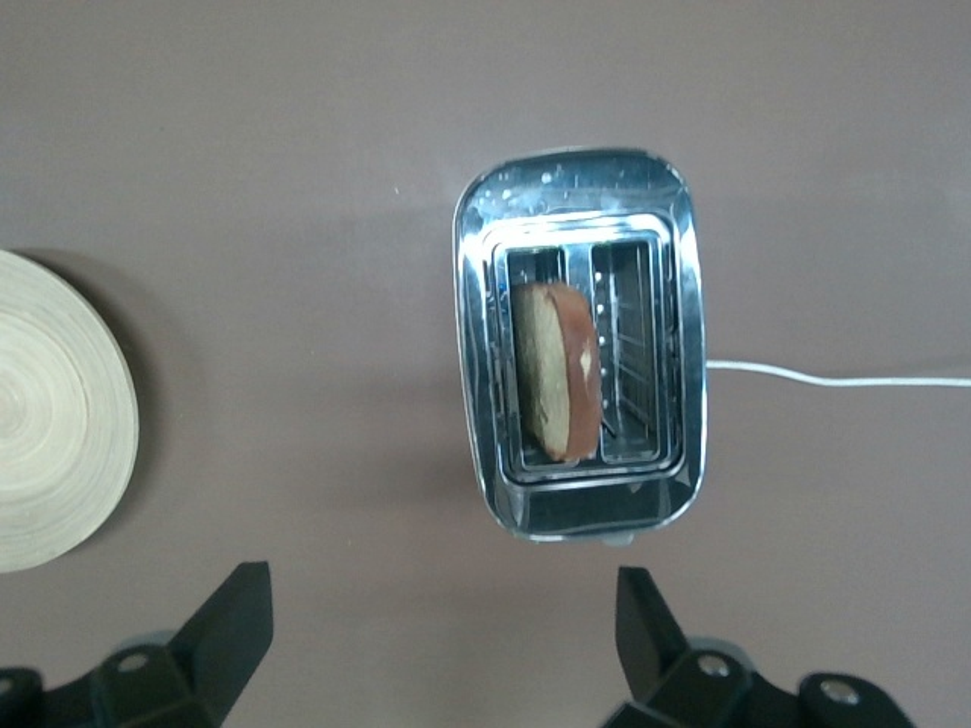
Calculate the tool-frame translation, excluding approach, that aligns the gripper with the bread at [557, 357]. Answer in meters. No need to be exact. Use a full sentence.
The sideways and vertical offset from the gripper's axis to the bread at [557, 357] is 0.05 m to the right and 0.04 m up.
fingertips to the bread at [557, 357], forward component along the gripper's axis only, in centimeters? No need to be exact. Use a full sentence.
Moving straight along its axis, the tool tip reaches the level of the bread at [557, 357] after 18 cm.
